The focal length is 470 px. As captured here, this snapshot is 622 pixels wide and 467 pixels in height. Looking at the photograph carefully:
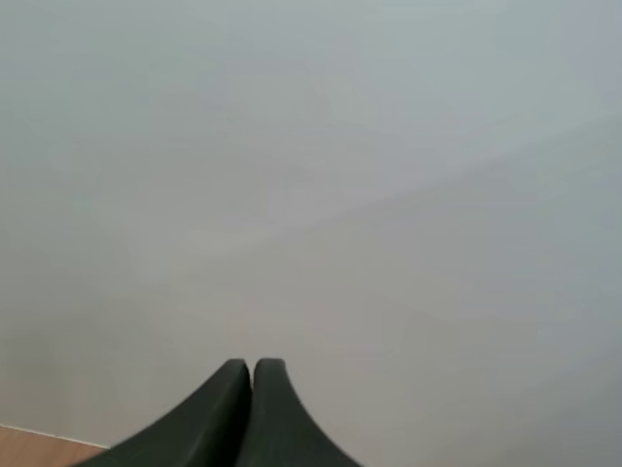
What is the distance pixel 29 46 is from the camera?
283 millimetres

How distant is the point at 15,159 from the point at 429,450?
443 millimetres

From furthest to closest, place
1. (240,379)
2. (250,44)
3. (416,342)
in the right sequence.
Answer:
(416,342)
(250,44)
(240,379)

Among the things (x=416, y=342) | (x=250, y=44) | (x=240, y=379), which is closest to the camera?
(x=240, y=379)

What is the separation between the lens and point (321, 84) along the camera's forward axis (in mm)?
286

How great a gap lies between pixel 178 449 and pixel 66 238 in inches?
13.34

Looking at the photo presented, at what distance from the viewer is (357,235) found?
0.340m

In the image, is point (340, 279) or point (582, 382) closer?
point (340, 279)

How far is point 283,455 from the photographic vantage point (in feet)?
0.219

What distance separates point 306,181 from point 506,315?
0.633ft

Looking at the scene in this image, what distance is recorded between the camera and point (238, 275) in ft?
1.198

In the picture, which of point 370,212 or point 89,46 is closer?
point 89,46

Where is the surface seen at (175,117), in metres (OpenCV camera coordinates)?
(-0.087, -0.074, 0.301)

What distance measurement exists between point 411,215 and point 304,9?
5.84 inches

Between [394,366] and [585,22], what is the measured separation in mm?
284

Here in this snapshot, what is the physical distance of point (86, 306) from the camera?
393mm

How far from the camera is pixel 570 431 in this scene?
43.3 cm

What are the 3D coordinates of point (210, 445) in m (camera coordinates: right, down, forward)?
(-0.016, 0.033, 0.072)

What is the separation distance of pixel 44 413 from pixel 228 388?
49.0 cm

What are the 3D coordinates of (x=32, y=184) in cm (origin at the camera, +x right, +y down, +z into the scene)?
(-20.0, -3.5, 33.5)

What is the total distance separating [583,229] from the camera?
0.326 m

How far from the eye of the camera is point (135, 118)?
0.304 m

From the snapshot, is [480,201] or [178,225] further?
[178,225]
